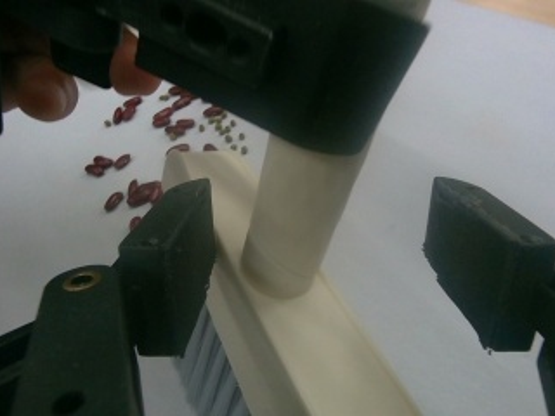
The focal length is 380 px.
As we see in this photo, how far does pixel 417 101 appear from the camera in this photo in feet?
0.853

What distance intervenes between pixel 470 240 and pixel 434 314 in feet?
0.328

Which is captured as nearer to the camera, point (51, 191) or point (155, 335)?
point (155, 335)

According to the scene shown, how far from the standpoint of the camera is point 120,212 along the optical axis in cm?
24.2

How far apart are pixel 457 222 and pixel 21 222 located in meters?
0.267

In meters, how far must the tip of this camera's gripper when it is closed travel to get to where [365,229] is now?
0.096

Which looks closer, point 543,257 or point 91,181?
point 543,257

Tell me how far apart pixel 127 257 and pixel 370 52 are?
5.0cm

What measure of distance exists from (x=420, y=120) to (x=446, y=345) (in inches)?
5.91

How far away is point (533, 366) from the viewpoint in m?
0.146

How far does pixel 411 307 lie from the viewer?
17.1 centimetres

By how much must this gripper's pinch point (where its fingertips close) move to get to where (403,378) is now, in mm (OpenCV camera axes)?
(38, 64, 41)

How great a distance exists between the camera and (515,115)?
0.771 feet

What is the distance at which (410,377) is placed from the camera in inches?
6.00

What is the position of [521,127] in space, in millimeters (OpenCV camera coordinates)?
(153, -51, 228)

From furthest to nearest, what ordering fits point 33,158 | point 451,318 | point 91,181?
1. point 33,158
2. point 91,181
3. point 451,318

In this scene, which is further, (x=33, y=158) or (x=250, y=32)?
(x=33, y=158)

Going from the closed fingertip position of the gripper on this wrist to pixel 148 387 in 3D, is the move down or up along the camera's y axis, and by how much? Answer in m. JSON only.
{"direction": "down", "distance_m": 0.072}

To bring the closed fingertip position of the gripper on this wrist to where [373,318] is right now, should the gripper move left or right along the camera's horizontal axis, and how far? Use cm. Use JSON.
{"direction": "right", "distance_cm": 3.0}

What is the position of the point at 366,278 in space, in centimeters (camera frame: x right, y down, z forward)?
(4.4, 3.5, 18.4)

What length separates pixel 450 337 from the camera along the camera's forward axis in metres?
0.159

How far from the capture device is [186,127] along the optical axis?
11.18 inches

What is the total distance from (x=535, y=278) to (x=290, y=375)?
0.162ft

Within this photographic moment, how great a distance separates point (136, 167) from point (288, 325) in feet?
0.727

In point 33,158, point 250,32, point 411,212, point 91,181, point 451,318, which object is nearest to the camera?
point 250,32

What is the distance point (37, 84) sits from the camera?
109mm

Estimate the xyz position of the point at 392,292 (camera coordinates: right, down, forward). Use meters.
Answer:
(0.055, 0.040, 0.177)
